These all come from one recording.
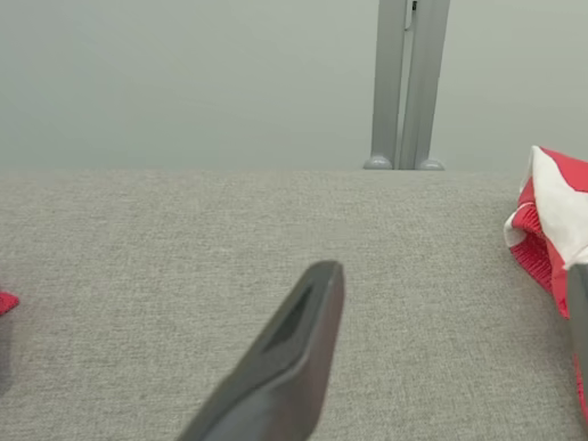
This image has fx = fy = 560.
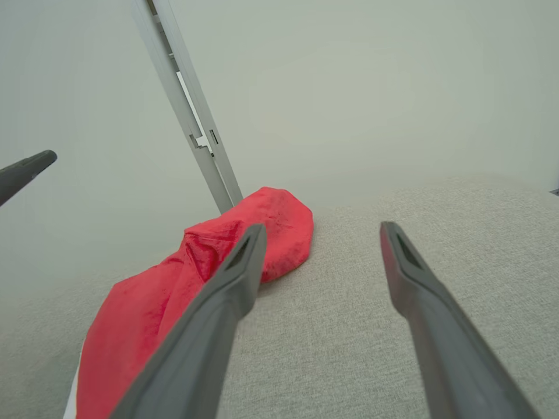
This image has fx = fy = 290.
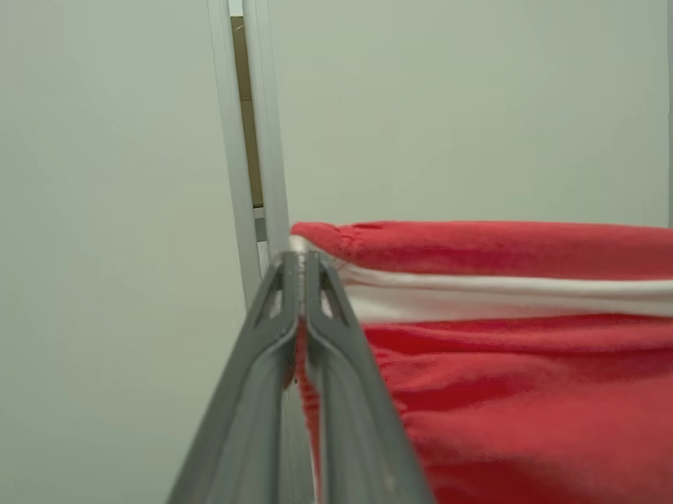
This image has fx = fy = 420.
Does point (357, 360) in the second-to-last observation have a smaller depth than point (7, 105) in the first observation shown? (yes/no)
Yes

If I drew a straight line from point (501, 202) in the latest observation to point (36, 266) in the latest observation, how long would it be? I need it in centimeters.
79.8

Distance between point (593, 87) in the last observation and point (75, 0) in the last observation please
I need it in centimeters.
97.1

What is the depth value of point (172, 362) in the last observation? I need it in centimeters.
61.4

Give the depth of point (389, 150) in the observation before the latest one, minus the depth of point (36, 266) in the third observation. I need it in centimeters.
20.0

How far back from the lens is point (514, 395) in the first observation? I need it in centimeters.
21.5

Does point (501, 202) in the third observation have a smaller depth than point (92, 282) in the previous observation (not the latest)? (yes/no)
No

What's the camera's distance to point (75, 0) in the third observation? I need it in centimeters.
51.4

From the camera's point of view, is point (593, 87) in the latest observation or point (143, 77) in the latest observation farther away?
point (593, 87) in the latest observation

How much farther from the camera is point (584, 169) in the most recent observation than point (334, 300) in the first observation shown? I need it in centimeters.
82.2

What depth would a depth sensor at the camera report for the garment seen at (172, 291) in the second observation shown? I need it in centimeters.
31.0

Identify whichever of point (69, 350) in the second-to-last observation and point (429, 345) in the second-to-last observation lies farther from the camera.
point (69, 350) in the second-to-last observation

